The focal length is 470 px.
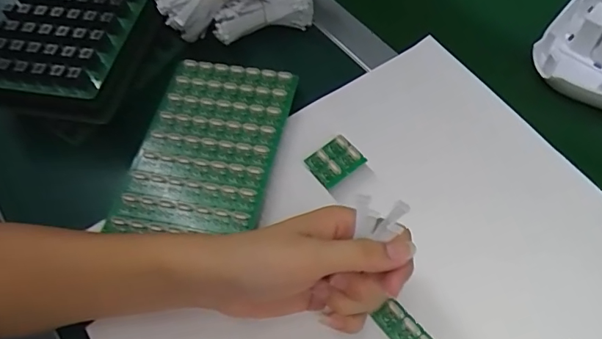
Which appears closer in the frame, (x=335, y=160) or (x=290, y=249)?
(x=290, y=249)

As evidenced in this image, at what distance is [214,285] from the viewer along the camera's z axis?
0.939ft

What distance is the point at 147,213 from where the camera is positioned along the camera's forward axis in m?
0.394

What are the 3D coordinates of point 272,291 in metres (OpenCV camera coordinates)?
(-0.017, 0.072, 0.282)

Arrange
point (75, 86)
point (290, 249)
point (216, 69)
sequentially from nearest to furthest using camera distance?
point (290, 249), point (75, 86), point (216, 69)

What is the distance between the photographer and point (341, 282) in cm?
29.9

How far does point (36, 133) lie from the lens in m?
0.465

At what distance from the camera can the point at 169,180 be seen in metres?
0.412

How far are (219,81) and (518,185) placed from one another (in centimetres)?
29.5

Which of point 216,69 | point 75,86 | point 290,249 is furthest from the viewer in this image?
point 216,69

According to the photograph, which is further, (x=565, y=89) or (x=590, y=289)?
(x=565, y=89)

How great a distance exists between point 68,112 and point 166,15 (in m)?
0.126

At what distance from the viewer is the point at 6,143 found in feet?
1.572

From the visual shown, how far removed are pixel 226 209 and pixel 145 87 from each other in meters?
0.160

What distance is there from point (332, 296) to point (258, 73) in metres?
0.239

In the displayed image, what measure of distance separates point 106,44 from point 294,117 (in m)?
0.176

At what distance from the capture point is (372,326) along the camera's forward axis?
340mm

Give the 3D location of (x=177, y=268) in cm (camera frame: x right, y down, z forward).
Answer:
(-7.6, 6.1, 29.7)

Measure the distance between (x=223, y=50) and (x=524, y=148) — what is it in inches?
12.68

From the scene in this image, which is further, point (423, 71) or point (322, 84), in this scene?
point (322, 84)

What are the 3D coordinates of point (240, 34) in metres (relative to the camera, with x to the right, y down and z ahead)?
(-0.060, -0.136, 0.478)

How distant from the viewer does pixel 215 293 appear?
29.1 cm

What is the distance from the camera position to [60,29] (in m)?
0.423
